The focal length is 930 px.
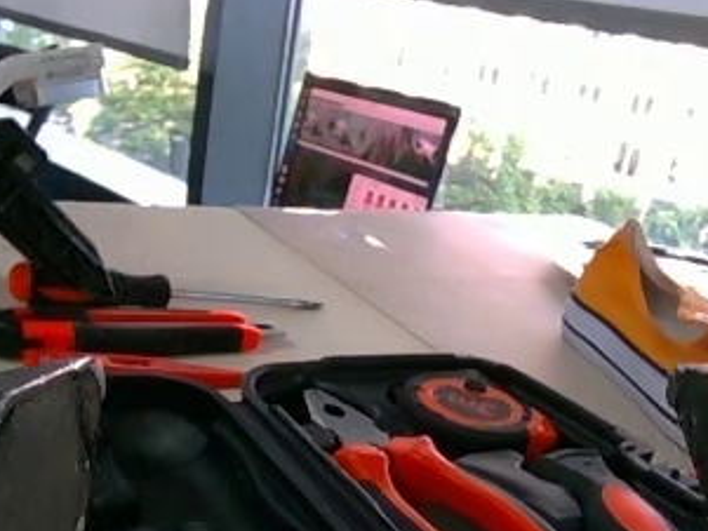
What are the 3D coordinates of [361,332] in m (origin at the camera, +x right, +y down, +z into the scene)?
(0.004, 0.039, 0.534)

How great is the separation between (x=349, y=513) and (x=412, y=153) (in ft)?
2.753

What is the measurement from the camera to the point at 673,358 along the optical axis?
1.617 feet

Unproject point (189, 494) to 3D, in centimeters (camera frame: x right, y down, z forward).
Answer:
(-5.6, 7.7, 30.5)

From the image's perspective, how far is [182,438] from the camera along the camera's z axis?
0.338 m

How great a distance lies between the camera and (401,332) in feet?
1.785

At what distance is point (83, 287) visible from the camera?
448 mm

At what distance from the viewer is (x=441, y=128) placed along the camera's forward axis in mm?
1061

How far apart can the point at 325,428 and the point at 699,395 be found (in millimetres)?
257

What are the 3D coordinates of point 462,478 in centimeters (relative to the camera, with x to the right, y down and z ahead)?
(3.8, 7.6, 32.6)

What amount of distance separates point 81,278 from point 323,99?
0.792 meters

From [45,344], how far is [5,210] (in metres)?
0.066

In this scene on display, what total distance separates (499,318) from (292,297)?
13.5 centimetres

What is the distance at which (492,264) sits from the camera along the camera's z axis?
2.375ft

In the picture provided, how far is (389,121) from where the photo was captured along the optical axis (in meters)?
1.120

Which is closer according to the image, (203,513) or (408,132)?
(203,513)

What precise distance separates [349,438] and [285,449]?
0.111 ft

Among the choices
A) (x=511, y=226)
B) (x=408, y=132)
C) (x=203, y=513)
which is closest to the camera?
(x=203, y=513)

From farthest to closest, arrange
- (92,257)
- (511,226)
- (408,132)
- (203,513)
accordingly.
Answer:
(408,132) → (511,226) → (92,257) → (203,513)

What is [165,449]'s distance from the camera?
0.330m

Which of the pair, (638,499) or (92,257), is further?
(92,257)

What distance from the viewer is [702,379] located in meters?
0.099
